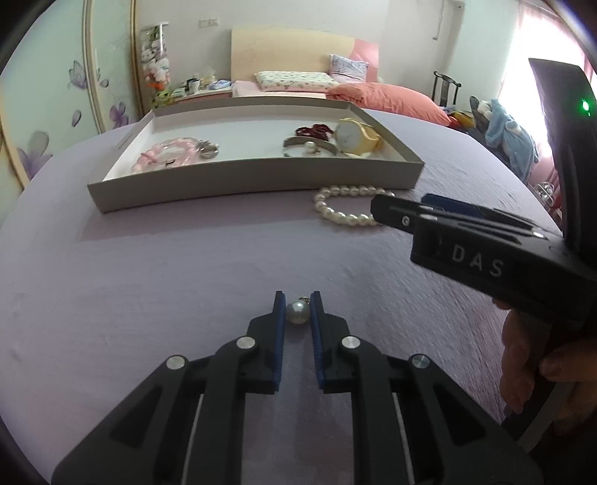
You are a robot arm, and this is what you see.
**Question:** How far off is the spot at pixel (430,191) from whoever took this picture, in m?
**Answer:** about 0.230 m

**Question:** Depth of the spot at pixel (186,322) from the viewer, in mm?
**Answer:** about 115 mm

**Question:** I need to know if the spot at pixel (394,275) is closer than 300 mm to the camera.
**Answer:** yes

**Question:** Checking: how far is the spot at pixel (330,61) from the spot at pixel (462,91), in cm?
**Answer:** about 173.8 cm

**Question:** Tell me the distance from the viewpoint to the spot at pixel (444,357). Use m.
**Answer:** about 0.111 m

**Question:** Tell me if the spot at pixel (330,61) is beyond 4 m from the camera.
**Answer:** no

